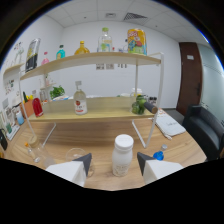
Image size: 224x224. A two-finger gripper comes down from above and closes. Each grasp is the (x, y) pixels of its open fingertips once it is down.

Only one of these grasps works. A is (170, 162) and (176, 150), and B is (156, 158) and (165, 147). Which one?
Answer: B

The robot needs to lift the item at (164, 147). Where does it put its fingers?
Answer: [[159, 148], [163, 156]]

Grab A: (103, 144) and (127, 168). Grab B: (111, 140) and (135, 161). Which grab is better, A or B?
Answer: B

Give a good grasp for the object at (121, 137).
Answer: [[109, 149], [136, 152]]

